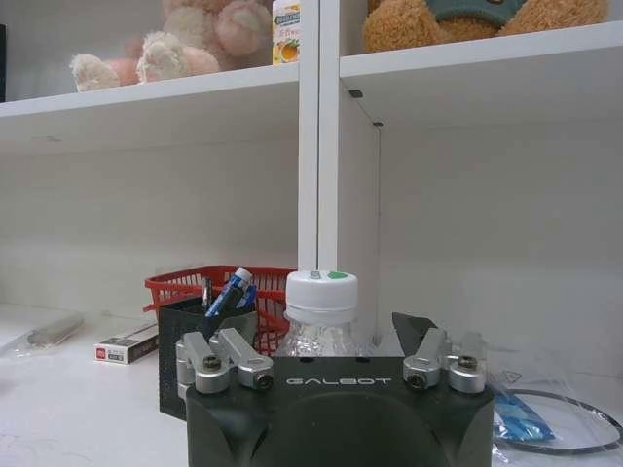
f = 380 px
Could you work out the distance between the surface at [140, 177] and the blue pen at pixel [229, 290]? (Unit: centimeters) ~43.7 centimeters
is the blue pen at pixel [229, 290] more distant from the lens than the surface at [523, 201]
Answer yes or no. no
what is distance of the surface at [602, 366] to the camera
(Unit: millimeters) The surface at [602, 366] sits about 488 millimeters away.
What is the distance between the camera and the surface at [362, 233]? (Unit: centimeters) Somewhere near 46.0 centimeters.
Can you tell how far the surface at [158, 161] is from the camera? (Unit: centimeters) The depth is 69.8 centimeters.
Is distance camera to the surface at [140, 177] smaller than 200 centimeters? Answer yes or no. yes
